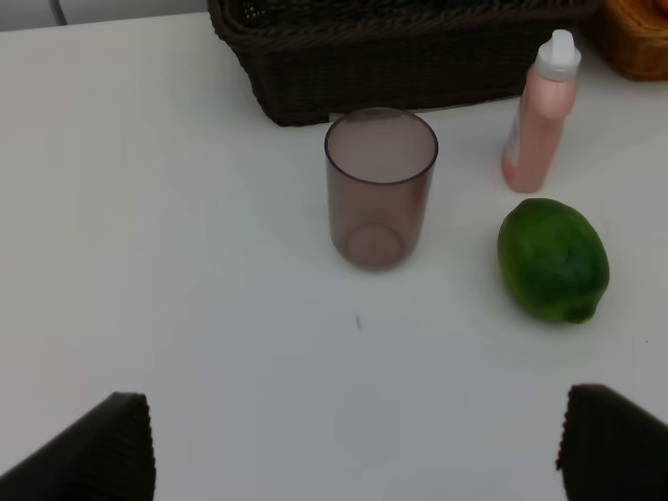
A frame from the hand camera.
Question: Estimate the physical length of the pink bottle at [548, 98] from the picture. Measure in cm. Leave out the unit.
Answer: 12.8

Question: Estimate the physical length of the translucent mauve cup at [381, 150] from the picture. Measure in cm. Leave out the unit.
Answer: 11.2

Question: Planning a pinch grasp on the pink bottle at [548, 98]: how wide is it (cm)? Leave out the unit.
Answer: 3.3

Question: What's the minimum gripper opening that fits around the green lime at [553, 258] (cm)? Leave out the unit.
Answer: 7.5

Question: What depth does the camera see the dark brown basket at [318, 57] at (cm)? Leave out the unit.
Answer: 49.7

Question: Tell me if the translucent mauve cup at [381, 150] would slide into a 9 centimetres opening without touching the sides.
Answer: Yes

